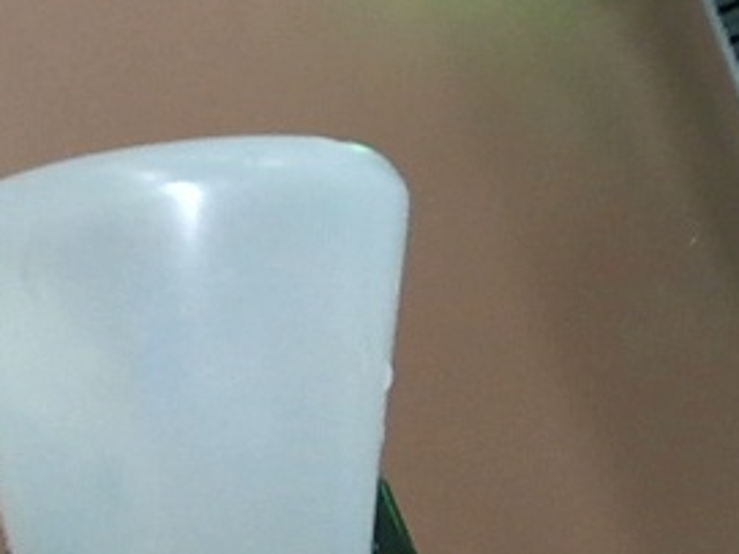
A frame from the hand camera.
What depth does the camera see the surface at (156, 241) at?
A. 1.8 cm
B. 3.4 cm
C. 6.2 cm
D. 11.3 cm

D

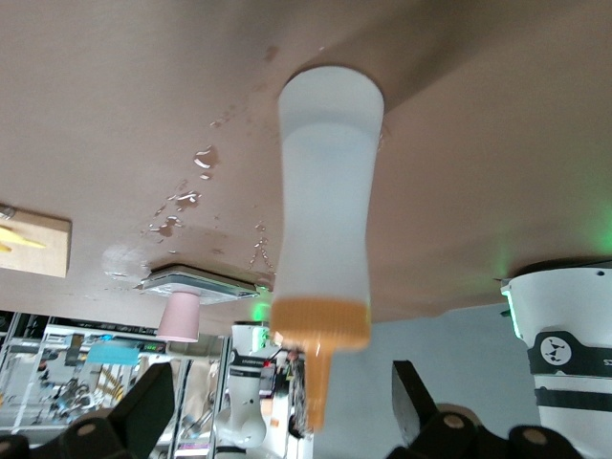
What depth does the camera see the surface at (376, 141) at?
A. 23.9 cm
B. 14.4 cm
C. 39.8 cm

A

